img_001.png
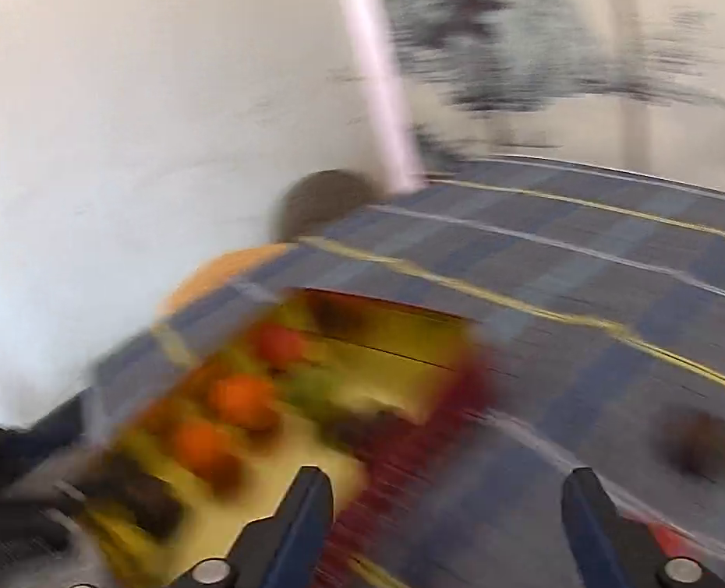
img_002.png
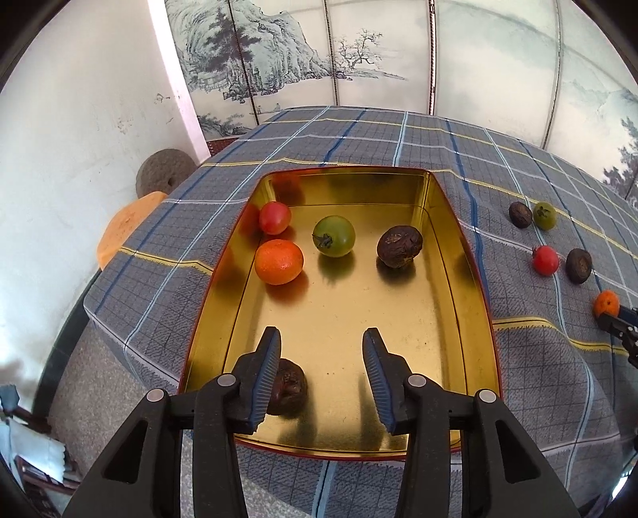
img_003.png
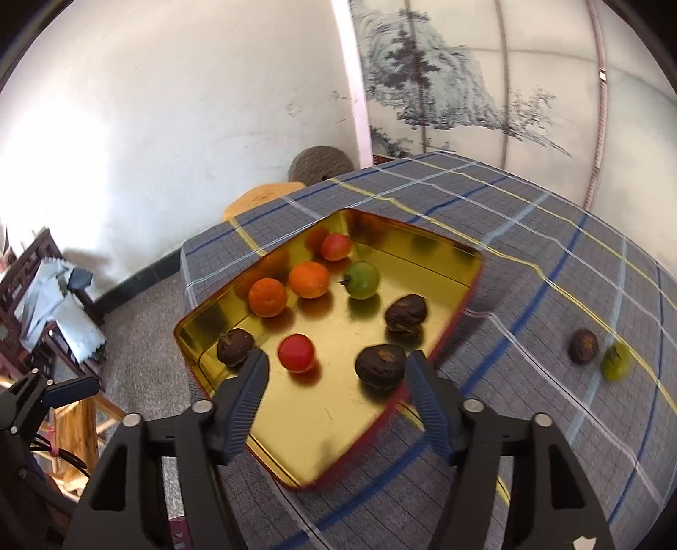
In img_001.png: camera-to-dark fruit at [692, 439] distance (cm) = 18.4
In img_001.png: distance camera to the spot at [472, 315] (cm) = 36.3
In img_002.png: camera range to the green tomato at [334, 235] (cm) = 19.7
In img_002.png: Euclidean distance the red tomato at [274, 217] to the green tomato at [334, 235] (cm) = 6.8
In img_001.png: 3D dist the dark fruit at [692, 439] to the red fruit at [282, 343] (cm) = 28.3
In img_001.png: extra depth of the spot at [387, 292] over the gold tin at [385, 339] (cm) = 9.2
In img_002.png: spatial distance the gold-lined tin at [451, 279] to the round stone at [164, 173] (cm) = 160.2
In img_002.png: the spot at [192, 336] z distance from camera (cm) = 12.9
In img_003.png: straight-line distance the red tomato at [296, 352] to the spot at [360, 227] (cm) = 17.3
